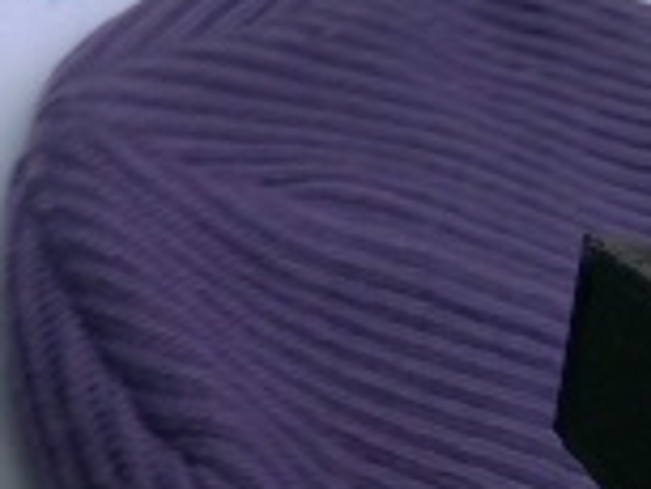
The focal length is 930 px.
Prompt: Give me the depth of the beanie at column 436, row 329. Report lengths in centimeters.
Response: 19.2

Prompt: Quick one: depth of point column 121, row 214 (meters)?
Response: 0.172

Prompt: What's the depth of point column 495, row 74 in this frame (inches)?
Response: 9.3

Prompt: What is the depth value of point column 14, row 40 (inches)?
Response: 8.4

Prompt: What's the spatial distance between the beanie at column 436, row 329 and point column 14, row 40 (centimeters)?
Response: 11.9

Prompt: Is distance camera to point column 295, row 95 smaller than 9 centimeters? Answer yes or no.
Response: no

